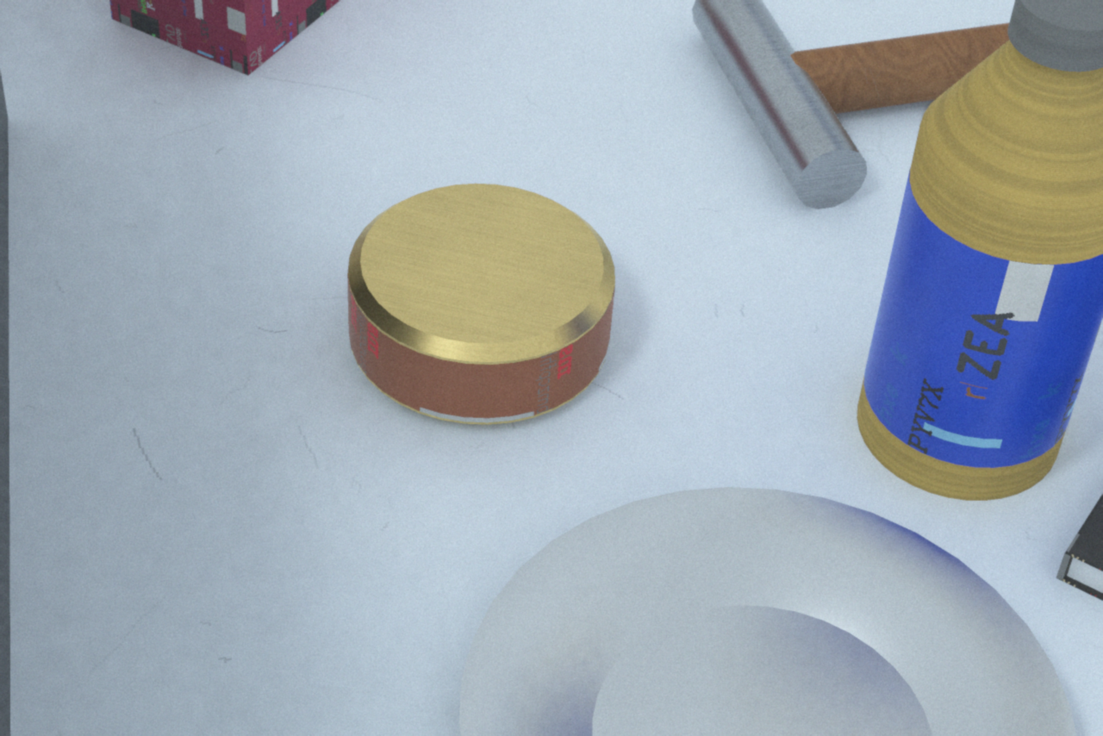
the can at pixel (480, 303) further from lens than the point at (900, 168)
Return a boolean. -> false
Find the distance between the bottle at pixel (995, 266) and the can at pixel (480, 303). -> 0.159 meters
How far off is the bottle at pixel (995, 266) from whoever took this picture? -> 0.573 meters
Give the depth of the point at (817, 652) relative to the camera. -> 0.585 meters
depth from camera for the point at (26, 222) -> 0.706 meters
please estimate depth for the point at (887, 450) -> 0.640 meters
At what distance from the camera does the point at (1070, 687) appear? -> 0.586 meters
